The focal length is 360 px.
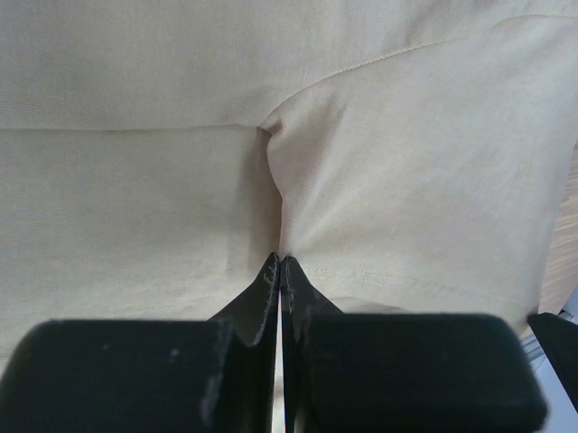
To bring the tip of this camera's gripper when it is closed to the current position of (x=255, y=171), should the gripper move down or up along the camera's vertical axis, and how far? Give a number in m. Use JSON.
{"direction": "up", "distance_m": 0.038}

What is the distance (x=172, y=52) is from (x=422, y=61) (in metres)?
0.11

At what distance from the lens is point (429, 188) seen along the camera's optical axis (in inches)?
8.36

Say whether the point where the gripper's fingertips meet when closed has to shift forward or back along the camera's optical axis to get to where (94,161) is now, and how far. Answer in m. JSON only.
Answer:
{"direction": "back", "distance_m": 0.029}

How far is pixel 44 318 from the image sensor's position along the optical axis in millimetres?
141

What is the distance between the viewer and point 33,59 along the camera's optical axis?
10.0cm

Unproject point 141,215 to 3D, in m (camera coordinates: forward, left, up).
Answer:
(0.138, 0.058, 0.001)

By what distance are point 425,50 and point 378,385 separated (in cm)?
16.8

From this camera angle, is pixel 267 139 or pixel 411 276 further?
pixel 411 276

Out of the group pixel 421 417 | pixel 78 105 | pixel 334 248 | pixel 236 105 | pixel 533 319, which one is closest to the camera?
pixel 421 417

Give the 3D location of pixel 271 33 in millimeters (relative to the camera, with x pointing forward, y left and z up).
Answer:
(125, 7, 66)

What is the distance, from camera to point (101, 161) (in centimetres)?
12.1

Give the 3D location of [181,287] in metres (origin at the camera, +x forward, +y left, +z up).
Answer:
(0.164, 0.050, -0.032)

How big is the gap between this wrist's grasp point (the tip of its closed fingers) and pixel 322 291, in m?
0.06

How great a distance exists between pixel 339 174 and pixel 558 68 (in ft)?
0.54

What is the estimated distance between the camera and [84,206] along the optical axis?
126 millimetres

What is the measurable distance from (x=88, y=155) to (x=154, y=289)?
6.6cm

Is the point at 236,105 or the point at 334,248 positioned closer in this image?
the point at 236,105

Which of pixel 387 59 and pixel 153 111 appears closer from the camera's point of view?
pixel 153 111

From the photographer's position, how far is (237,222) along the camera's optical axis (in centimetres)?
16.0

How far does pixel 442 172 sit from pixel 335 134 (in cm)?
8.9

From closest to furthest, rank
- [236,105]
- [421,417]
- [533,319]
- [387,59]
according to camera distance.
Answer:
[421,417] < [236,105] < [387,59] < [533,319]

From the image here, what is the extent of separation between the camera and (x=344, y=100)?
15.4 centimetres

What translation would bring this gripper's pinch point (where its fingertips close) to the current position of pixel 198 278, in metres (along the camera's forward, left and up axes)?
(0.017, 0.040, -0.010)

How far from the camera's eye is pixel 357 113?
161 mm

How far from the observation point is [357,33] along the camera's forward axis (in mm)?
140

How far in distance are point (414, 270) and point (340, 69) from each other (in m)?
0.15
